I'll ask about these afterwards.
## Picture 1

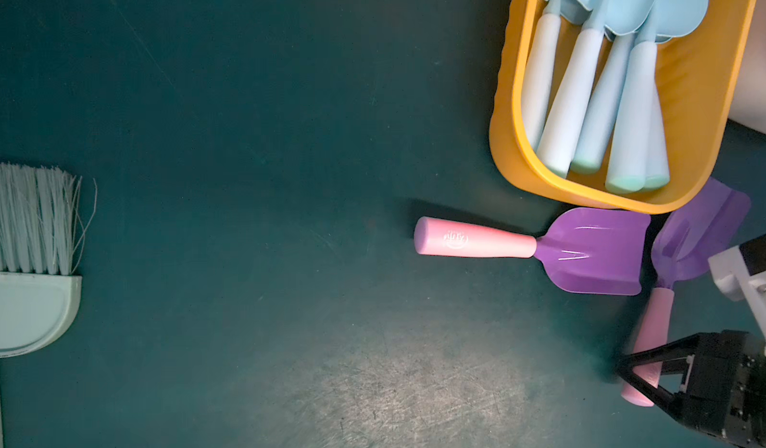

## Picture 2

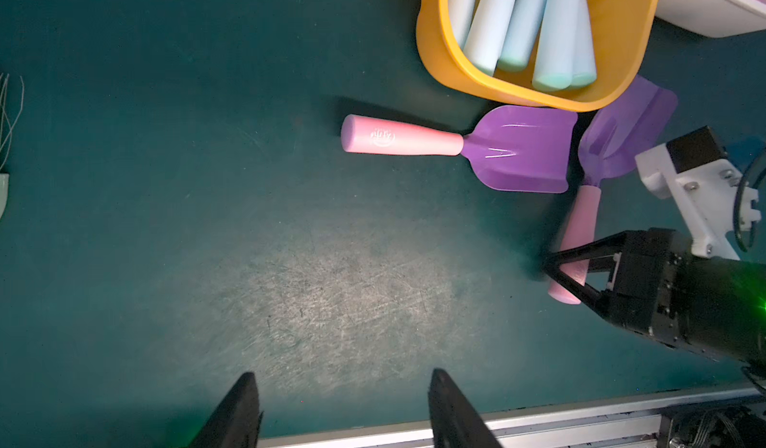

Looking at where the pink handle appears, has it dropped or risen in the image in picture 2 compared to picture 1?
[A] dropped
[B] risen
[B] risen
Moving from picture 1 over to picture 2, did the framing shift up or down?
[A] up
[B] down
[B] down
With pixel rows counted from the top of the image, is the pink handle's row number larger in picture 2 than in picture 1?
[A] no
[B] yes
[A] no
